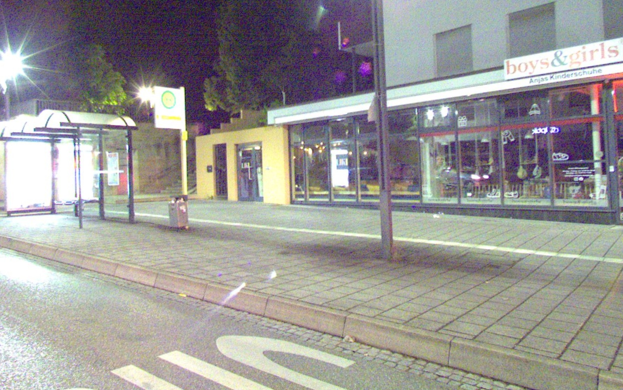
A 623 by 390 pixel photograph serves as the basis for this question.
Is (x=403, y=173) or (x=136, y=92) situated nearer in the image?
(x=403, y=173)

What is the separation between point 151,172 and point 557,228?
18545 millimetres

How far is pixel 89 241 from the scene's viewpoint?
30.4 ft

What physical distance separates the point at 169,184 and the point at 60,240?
15.0 meters

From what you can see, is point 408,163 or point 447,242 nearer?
point 447,242

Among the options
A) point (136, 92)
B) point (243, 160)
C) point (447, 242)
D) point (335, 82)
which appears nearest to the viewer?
point (447, 242)

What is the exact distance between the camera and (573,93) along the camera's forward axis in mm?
12059

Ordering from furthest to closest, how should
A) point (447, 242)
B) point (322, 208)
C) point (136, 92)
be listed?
point (136, 92) > point (322, 208) > point (447, 242)

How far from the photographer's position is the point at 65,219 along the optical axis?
44.6 ft

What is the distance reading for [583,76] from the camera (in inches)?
401

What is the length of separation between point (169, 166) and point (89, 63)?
1169 centimetres

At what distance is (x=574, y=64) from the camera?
10.2m

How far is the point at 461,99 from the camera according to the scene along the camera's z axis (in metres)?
12.6

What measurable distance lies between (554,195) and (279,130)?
29.1ft

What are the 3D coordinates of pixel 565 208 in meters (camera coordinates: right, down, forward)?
(5.57, 0.27, 11.15)

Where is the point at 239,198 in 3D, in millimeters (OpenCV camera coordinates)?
(-2781, 130, 18647)

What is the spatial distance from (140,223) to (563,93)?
10.7 meters

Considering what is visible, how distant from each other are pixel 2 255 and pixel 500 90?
434 inches

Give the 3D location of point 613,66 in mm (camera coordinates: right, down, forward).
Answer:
(5903, -2462, 9773)

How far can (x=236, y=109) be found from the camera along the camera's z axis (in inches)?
1323

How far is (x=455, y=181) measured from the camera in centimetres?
1351

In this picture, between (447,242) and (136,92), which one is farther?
(136,92)

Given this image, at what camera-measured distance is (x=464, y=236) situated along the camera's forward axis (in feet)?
31.0
